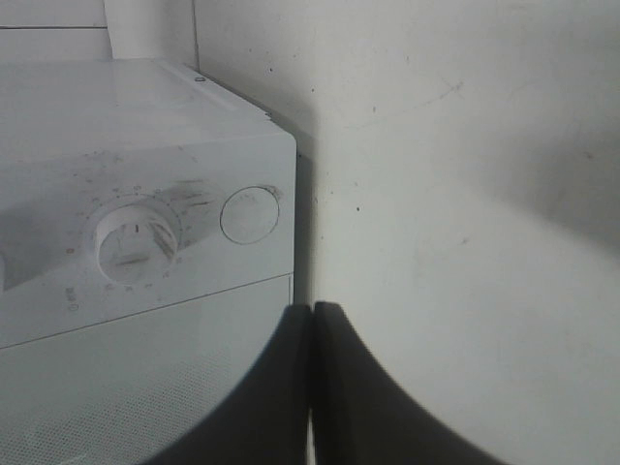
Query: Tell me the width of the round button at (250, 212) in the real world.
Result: About 1.3 inches
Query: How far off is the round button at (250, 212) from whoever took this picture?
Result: About 10.7 inches
